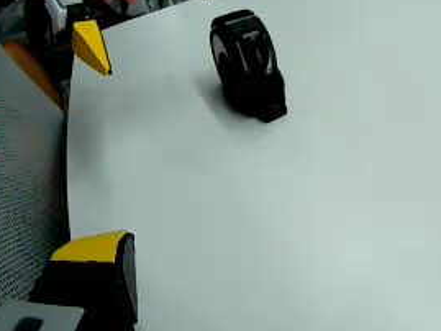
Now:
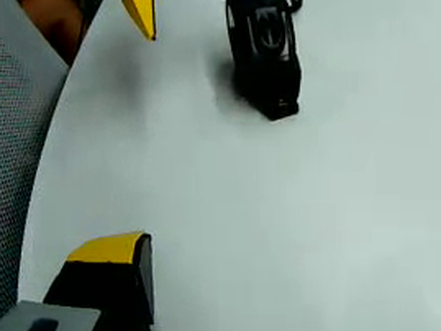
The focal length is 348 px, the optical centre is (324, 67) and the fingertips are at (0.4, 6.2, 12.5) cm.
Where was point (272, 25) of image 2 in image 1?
[259, 45]
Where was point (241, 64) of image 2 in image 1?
[230, 83]
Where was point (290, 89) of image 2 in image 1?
[278, 95]
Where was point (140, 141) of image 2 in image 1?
[149, 164]
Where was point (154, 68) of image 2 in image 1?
[148, 97]
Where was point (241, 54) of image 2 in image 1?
[230, 75]
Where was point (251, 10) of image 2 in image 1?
[239, 36]
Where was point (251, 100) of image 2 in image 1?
[243, 111]
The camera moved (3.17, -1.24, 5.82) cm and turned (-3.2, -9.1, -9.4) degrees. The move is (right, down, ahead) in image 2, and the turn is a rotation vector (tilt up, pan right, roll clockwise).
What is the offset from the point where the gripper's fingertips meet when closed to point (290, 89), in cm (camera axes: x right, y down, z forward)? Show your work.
Same point in image 1: (278, 95)
Lens distortion: small
Corrected for the turn = (278, 95) rotated by (3.2, 9.1, 9.4) degrees = (331, 72)
Parallax in x = 331 - 290 = 41 px
Pixels from centre = 331 - 324 = 7 px
Depth = (focal length * move right - pixels from centre * move ahead) / parallax = (348 * 3.17 - 7 * 5.82) / 41 = (1103.16 - 40.74) / 41 = 1062.42 / 41 = 25.9 cm
Right of the camera = (x - centre x) * depth / focal length = (290 - 324) * 25.9 / 348 = -2.5 cm
Down from the camera = (y - centre y) * depth / focal length = (89 - 67) * 25.9 / 348 = 1.6 cm
Offset = (right, down, depth) - fingertips = (-2.5, 1.6, 25.9) - (0.4, 6.2, 12.5) = (-2.9, -4.6, 13.4) cm
Between the fingers? no
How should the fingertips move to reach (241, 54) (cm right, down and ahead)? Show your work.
Same point in image 1: (230, 75)
Lens distortion: small
Corrected for the turn = (230, 75) rotated by (3.2, 9.1, 9.4) degrees = (289, 45)
Parallax in x = 289 - 241 = 48 px
Pixels from centre = 289 - 324 = -35 px
Depth = (focal length * move right - pixels from centre * move ahead) / parallax = (348 * 3.17 - (-35) * 5.82) / 48 = (1103.16 - (-203.7)) / 48 = 1306.86 / 48 = 27.2 cm
Right of the camera = (x - centre x) * depth / focal length = (241 - 324) * 27.2 / 348 = -6.5 cm
Down from the camera = (y - centre y) * depth / focal length = (54 - 67) * 27.2 / 348 = -1.0 cm
Offset = (right, down, depth) - fingertips = (-6.5, -1.0, 27.2) - (0.4, 6.2, 12.5) = (-6.9, -7.2, 14.7) cm
Between the fingers? no
